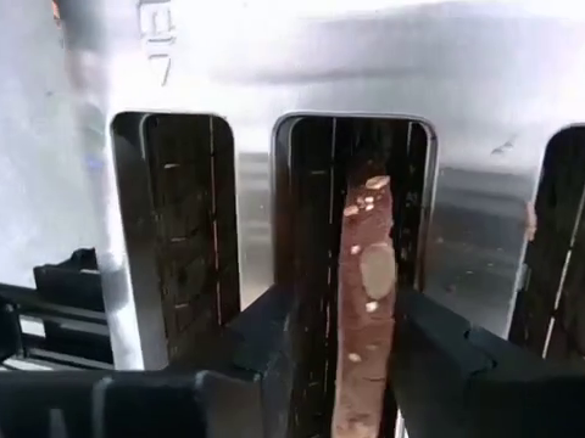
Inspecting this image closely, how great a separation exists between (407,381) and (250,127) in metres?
0.066

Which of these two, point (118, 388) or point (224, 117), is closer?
point (118, 388)

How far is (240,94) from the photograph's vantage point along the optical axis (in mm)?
86

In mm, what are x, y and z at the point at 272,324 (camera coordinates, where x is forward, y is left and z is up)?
(77, 4, -20)

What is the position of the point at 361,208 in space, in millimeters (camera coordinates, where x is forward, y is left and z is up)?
(90, -16, 2)

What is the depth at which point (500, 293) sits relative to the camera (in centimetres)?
8.2

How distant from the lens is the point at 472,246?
0.081m

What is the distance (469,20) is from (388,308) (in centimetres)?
5.6

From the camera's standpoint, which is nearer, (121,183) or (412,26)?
(412,26)

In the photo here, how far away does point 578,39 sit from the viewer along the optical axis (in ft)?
0.217

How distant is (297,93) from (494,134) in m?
0.039

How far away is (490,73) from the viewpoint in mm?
71

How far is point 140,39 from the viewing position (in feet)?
0.289

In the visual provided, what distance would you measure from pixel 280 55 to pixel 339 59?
0.040ft

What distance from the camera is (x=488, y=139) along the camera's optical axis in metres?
0.074

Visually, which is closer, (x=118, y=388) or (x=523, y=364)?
(x=118, y=388)

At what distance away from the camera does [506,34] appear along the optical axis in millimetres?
68
